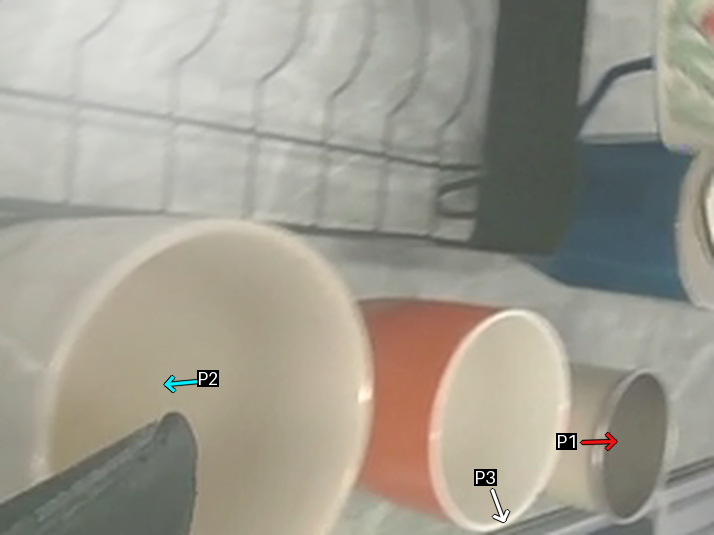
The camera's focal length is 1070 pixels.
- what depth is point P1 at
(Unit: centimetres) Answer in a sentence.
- The depth is 53.3 cm.
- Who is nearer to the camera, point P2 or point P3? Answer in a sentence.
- Pretty sure it's point P2.
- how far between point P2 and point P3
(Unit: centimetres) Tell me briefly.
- roughly 14.9 cm
